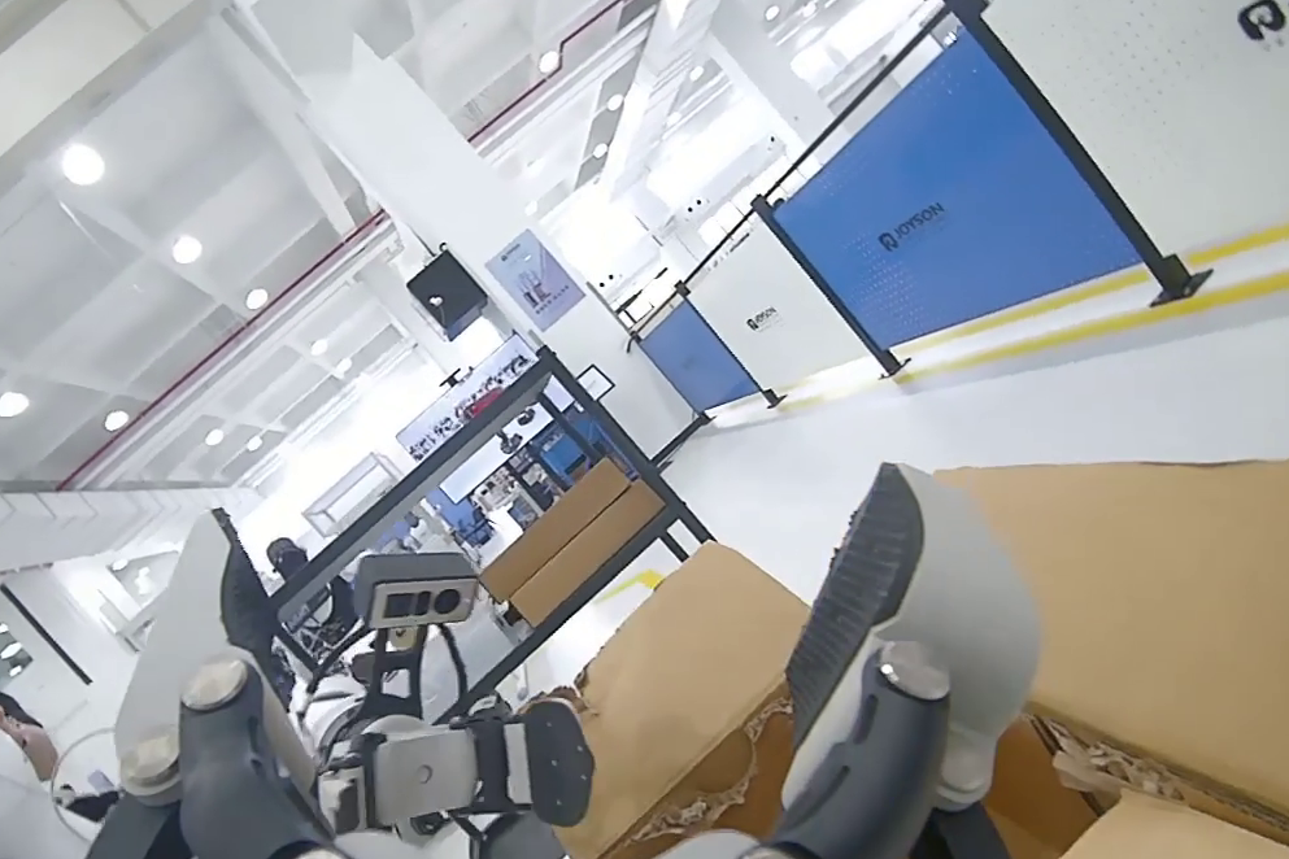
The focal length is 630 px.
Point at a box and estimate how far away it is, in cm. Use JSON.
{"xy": [578, 508], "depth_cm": 103.5}
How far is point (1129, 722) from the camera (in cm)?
21.1
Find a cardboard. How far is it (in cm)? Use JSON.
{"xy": [1231, 622], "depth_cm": 20.0}
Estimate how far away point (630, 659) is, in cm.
47.5
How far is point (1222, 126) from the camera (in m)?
1.454
